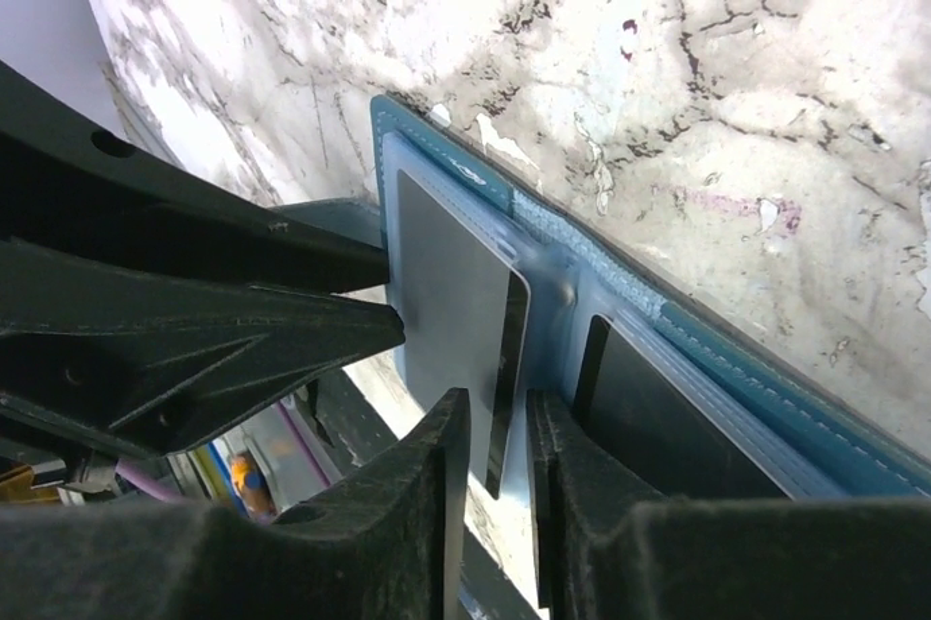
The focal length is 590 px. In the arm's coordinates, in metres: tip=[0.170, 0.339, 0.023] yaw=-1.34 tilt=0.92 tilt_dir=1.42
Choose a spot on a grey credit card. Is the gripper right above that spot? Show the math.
Grey credit card: pixel (465, 295)
Going straight down, the gripper lands at: (500, 399)
Error right in the image ≈ -0.011 m
Error up in the image ≈ 0.026 m
Image right, in the arm's axes = (cos(yaw), sin(yaw)) = (cos(-1.34), sin(-1.34)) = (0.229, -0.973)
Image up, in the arm's axes = (-sin(yaw), cos(yaw)) = (0.973, 0.229)
Move = error right · image right + error up · image up = -0.011 · (0.229, -0.973) + 0.026 · (0.973, 0.229) = (0.023, 0.017) m
Goal = tip + move = (0.170, 0.339) + (0.023, 0.017) = (0.193, 0.356) m
Length of the move = √(0.023² + 0.017²) = 0.029 m
Lined up (within 0.02 m)? 0.029 ≥ 0.02, so no
